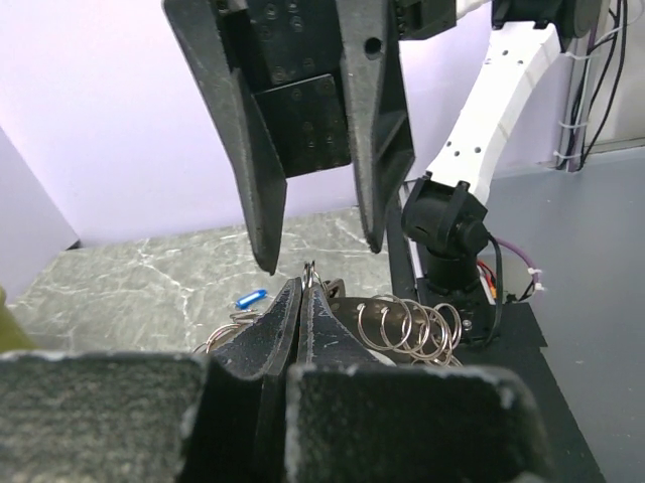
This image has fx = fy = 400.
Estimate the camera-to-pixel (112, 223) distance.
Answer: 0.86 m
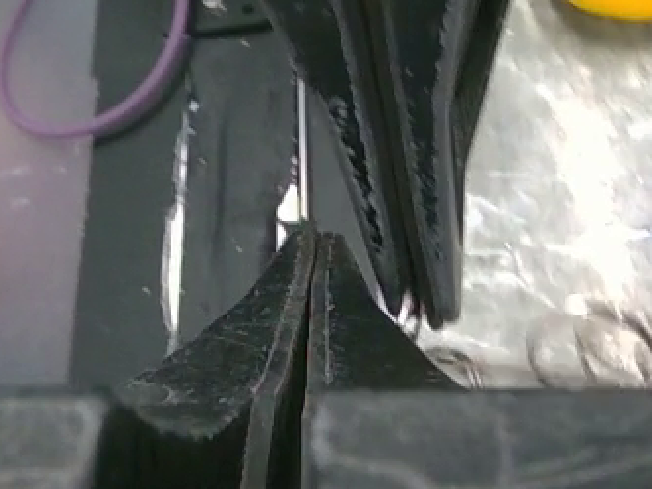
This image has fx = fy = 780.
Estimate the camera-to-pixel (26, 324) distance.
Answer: 0.41 m
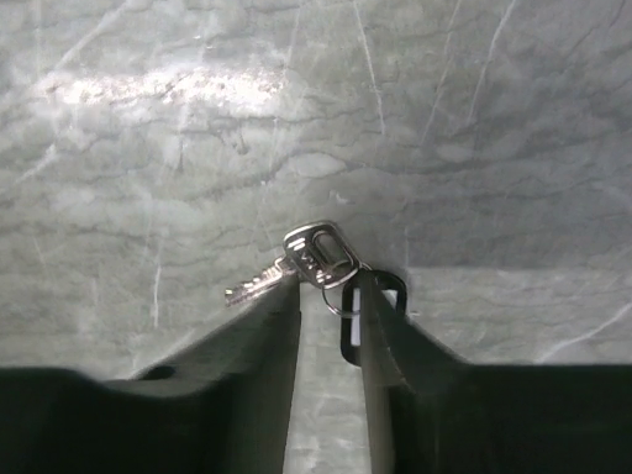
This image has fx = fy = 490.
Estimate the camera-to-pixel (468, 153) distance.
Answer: 0.13 m
